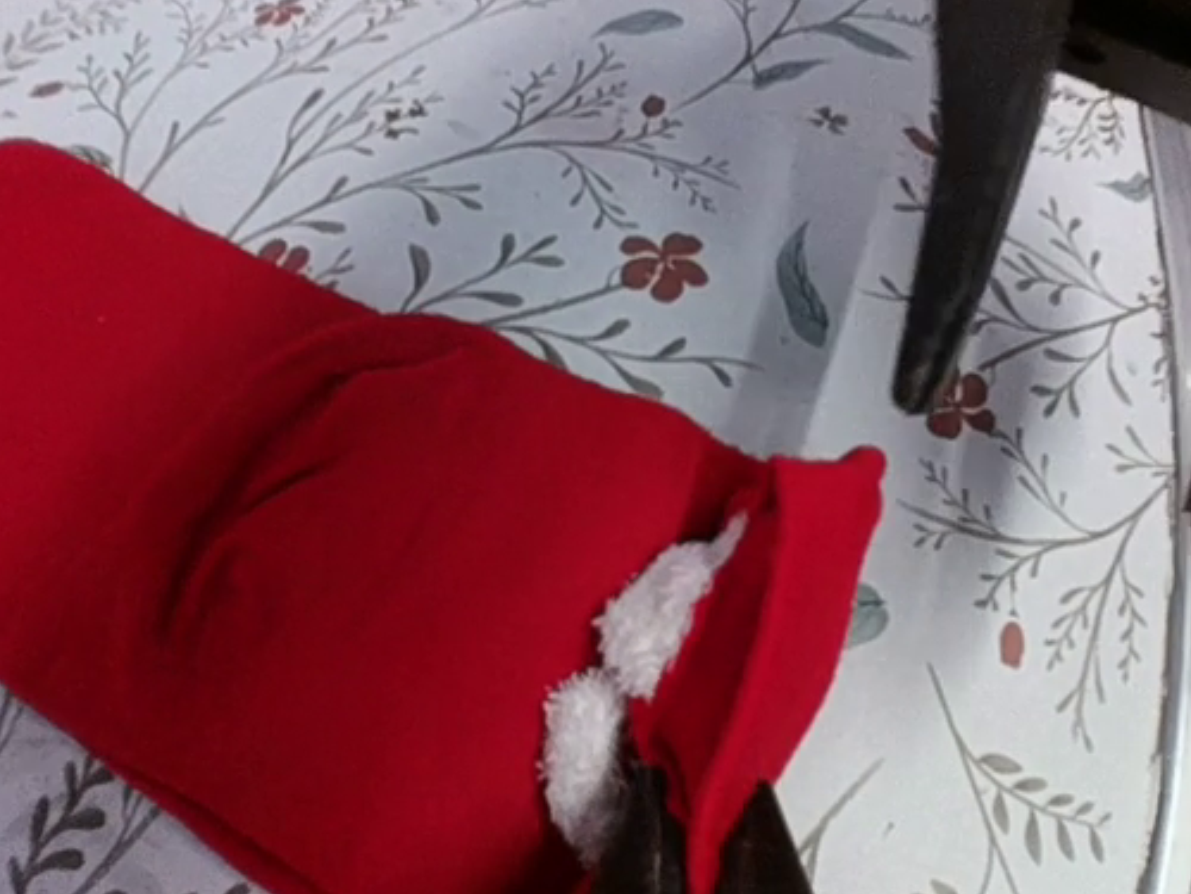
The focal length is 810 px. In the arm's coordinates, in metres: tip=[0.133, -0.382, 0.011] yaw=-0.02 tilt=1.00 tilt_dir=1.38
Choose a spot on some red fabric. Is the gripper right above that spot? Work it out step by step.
Red fabric: at (284, 542)
Spot straight below the gripper: (700, 813)
Offset right in the image ≈ -0.058 m
Offset up in the image ≈ 0.031 m
Image right, in the arm's axes = (cos(yaw), sin(yaw)) = (cos(-0.02), sin(-0.02)) = (1.000, -0.020)
Image up, in the arm's axes = (-sin(yaw), cos(yaw)) = (0.020, 1.000)
Move = offset right · image right + offset up · image up = -0.058 · (1.000, -0.020) + 0.031 · (0.020, 1.000) = (-0.057, 0.032) m
Goal = tip + move = (0.133, -0.382) + (-0.057, 0.032) = (0.076, -0.350) m
Distance to move = √((-0.057)² + 0.032²) = 0.065 m
Lined up (within 0.02 m)? 0.065 ≥ 0.02, so no
